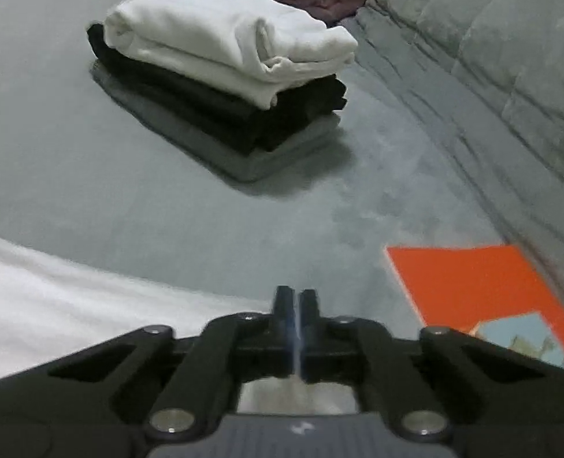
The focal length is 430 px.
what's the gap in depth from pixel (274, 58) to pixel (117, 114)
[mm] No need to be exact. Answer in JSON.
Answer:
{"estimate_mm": 54}
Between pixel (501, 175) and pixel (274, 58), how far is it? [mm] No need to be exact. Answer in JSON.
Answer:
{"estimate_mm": 286}
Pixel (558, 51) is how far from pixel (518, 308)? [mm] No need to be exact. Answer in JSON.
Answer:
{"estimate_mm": 324}
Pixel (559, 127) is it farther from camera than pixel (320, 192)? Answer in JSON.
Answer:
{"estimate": true}
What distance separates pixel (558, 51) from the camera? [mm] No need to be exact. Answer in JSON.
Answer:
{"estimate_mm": 399}
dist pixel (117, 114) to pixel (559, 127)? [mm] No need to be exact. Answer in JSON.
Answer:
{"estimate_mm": 444}
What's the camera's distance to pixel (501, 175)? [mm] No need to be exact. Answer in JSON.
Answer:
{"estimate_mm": 413}
